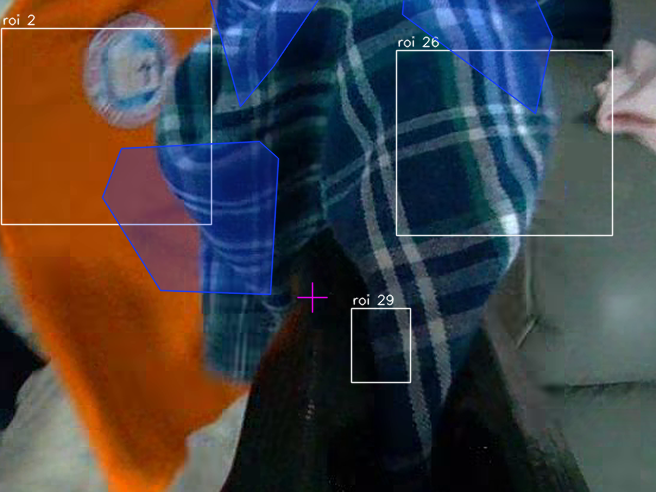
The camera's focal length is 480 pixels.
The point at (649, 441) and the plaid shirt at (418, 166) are 40.9 centimetres apart.
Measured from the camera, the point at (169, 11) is 30.8 centimetres away.
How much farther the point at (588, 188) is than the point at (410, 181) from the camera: 35.5 centimetres.
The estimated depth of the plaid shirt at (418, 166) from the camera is 6.1 centimetres.
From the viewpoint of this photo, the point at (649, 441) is 36.0 centimetres away.
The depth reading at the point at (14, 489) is 78.9 centimetres.
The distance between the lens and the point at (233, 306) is 13.4 centimetres.
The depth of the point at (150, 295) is 39.0 centimetres.
